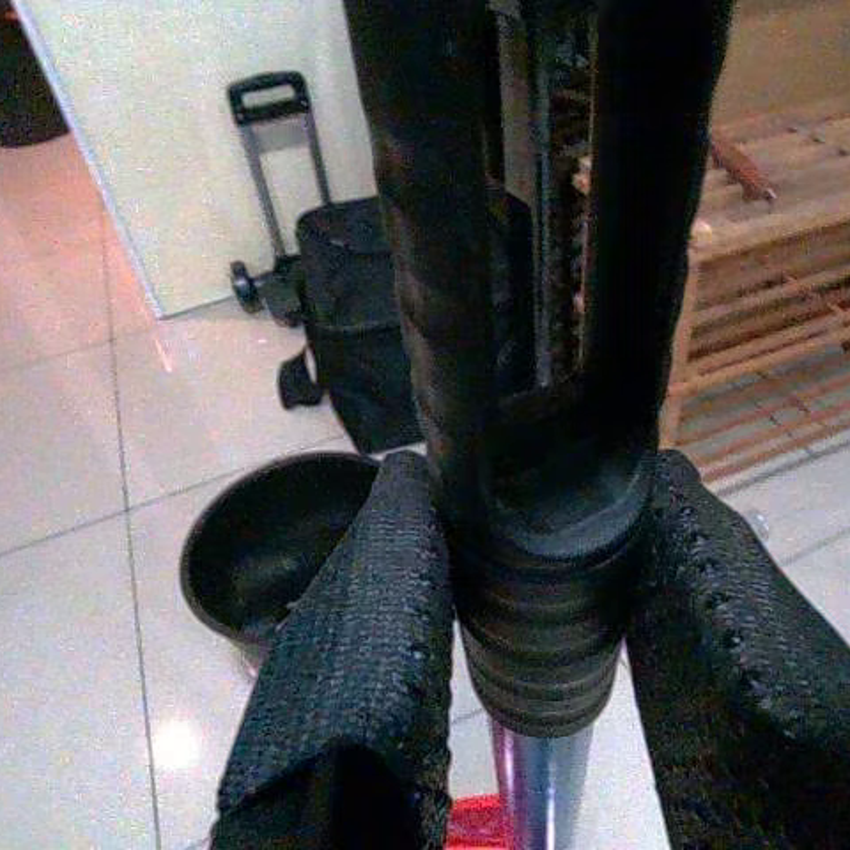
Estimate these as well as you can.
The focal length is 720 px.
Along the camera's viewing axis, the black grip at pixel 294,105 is 1.33 meters out.
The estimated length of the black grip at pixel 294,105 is 0.14 meters.
